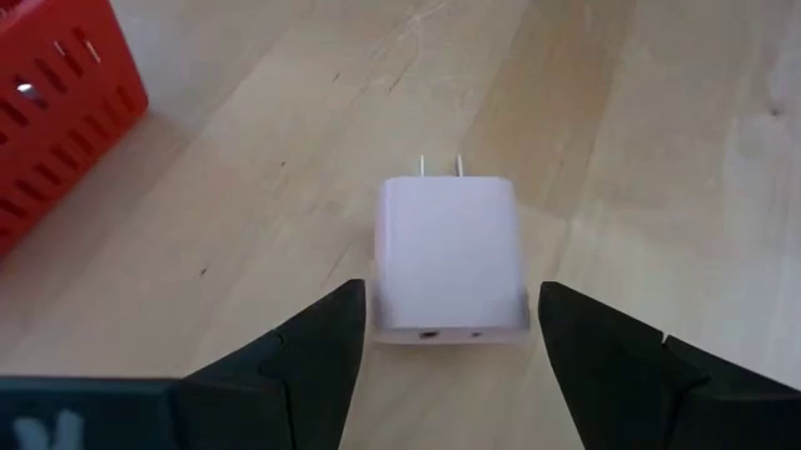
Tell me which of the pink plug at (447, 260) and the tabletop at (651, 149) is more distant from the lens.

the tabletop

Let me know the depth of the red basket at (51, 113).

around 12.1 centimeters

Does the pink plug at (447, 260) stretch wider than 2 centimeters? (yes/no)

yes

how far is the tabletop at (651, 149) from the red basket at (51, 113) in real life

around 20.9 centimeters

